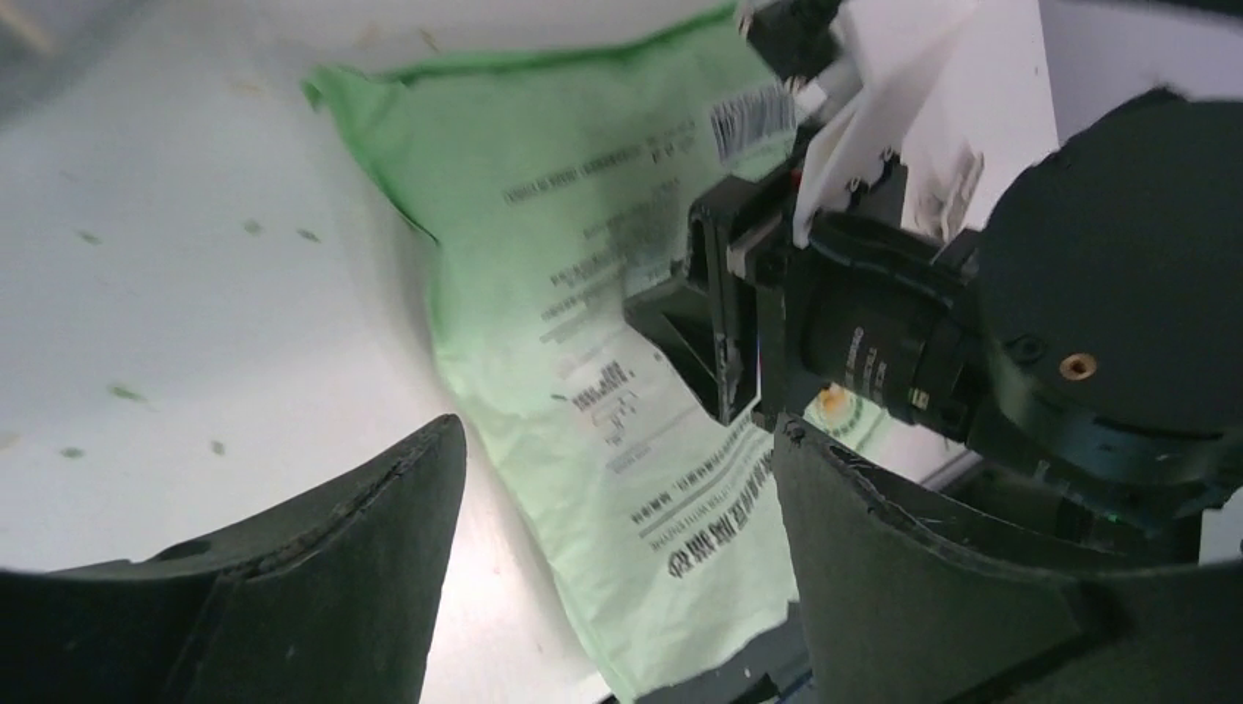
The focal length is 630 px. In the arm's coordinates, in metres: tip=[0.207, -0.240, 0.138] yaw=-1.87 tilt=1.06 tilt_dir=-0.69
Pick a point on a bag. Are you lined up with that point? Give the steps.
Bag: pixel (546, 154)
Where the gripper would land if it went straight down: (439, 413)
Offset right in the picture: about 0.027 m
Offset up in the picture: about 0.100 m
Picture right, in the arm's axes = (cos(yaw), sin(yaw)) = (cos(-1.87), sin(-1.87)) = (-0.295, -0.956)
Picture up, in the arm's axes = (-sin(yaw), cos(yaw)) = (0.956, -0.295)
Move = offset right * picture right + offset up * picture up = 0.027 * (-0.295, -0.956) + 0.100 * (0.956, -0.295) = (0.088, -0.055) m
Target = tip + move = (0.207, -0.240) + (0.088, -0.055) = (0.295, -0.295) m
Length of the move = sqrt(0.088^2 + (-0.055)^2) = 0.104 m
Lined up (within 0.02 m)? 0.104 >= 0.02, so no
